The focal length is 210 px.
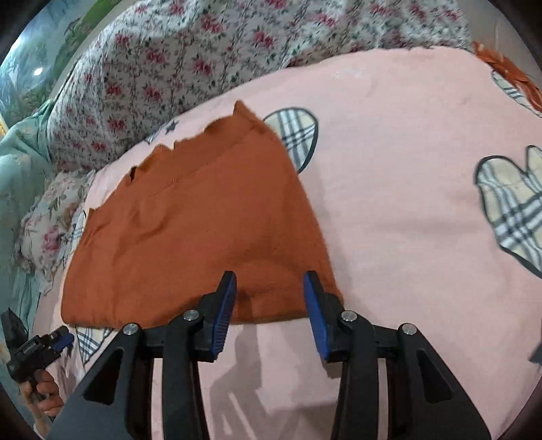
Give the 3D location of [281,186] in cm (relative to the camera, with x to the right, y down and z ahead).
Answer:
(1.1, -3.6, 19.3)

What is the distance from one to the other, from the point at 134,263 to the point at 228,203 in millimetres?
146

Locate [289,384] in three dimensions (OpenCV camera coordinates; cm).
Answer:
(1.4, 11.2, 11.7)

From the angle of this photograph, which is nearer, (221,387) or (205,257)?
(221,387)

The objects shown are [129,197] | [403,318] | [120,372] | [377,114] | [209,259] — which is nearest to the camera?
[120,372]

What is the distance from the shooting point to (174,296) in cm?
17.9

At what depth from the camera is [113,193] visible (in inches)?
15.31

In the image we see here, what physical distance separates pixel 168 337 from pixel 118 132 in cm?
68.4

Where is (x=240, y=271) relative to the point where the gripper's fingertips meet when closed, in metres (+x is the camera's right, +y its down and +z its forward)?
(-0.025, 0.002, 0.041)

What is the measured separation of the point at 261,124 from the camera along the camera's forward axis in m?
0.261

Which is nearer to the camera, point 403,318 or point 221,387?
point 403,318

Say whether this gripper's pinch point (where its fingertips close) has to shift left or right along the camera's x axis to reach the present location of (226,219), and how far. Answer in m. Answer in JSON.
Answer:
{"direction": "left", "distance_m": 0.042}

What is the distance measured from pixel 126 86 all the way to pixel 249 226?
559mm

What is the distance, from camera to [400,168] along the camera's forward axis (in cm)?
16.8

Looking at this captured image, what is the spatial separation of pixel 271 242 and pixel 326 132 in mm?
165

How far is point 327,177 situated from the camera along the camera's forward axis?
20.7cm

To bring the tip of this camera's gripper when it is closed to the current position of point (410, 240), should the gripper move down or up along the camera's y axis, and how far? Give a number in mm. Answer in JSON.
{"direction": "up", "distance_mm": 26}

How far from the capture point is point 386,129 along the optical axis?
0.203 meters

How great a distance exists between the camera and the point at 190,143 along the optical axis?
313 millimetres

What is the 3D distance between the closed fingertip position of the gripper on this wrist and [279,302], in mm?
31

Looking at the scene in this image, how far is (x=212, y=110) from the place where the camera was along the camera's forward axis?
1.364 ft

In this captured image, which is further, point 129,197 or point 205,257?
point 129,197

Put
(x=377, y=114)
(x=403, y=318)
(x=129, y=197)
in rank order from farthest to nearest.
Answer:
(x=129, y=197) → (x=377, y=114) → (x=403, y=318)

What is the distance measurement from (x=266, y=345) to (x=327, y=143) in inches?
8.81

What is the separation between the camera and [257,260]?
0.560ft

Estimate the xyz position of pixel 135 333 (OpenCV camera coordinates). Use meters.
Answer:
(-0.055, 0.044, 0.065)

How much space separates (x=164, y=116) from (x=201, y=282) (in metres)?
0.522
